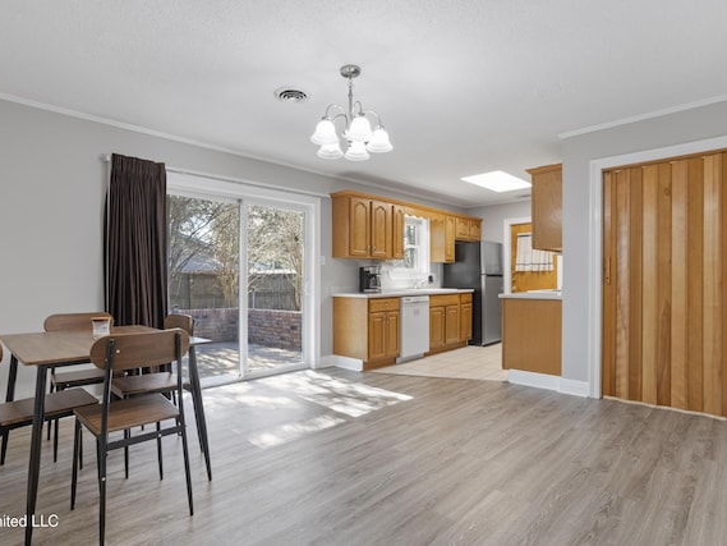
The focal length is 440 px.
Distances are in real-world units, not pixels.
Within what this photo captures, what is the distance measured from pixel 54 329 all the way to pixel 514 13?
3.30 m

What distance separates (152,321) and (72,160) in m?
1.45

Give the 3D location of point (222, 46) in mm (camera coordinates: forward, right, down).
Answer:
(2520, -808, -1297)

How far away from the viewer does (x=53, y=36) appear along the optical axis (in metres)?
2.40

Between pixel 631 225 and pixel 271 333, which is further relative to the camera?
pixel 271 333

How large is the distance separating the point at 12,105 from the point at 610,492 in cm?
459

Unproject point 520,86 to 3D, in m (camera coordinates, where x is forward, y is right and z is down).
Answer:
(3.08, 1.09, -1.29)

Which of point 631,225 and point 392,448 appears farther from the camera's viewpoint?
point 631,225

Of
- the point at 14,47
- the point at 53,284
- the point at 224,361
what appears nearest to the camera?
the point at 14,47

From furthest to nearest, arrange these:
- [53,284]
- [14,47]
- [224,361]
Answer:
[224,361], [53,284], [14,47]

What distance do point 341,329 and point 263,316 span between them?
3.35 feet

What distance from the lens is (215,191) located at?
14.5 ft

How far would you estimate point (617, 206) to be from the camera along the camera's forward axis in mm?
3891

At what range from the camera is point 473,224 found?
7651 millimetres

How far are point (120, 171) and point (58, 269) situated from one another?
36.6 inches

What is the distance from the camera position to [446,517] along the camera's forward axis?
203 centimetres

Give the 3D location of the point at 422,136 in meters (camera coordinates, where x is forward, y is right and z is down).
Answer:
(4.14, 0.55, -1.28)

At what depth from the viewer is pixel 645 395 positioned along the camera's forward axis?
3764 millimetres

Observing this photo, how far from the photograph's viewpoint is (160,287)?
3866mm

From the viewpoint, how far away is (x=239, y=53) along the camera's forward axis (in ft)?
8.52

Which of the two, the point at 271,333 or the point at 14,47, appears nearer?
the point at 14,47

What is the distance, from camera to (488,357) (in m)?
6.00

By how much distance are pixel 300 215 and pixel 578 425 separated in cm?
362
